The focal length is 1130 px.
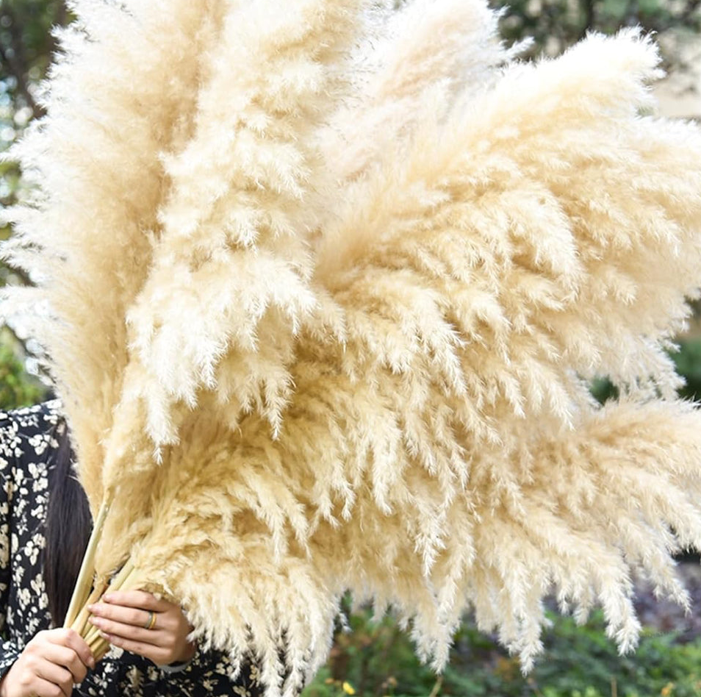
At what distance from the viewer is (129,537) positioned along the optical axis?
5.49 ft

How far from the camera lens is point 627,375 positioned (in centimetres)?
179

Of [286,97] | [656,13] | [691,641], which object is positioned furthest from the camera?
[656,13]

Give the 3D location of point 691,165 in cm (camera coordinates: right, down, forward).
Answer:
(49, -26, 160)

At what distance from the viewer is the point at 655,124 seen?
5.34ft

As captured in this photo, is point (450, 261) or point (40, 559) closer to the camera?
point (450, 261)

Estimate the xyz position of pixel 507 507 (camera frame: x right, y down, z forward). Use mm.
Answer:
(238, 241, 1714)

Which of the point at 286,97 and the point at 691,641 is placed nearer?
the point at 286,97

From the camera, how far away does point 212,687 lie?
1.97 metres

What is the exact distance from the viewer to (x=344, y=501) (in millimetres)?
1629

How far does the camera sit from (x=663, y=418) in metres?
1.76

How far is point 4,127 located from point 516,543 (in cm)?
768

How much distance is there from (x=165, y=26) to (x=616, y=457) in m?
0.92

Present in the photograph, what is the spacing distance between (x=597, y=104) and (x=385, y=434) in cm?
54

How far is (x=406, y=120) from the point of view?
70.7 inches

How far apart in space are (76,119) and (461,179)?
1.79 ft

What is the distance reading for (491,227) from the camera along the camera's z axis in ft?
5.15

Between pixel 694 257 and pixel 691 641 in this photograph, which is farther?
pixel 691 641

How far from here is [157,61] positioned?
1543mm

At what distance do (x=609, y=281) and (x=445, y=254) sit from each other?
9.8 inches

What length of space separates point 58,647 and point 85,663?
0.05 metres

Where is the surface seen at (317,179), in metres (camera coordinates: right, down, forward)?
(-0.05, -0.24, 1.58)

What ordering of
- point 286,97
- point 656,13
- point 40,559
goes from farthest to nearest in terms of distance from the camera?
point 656,13 > point 40,559 > point 286,97
